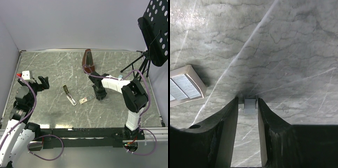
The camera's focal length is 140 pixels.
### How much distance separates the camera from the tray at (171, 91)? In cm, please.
roughly 12.0 centimetres

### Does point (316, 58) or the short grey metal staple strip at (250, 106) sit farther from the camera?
the short grey metal staple strip at (250, 106)

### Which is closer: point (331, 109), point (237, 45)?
point (237, 45)

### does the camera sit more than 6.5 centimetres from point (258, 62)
yep

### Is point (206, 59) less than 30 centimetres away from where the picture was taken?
yep

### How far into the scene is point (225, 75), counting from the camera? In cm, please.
roughly 12.7 centimetres

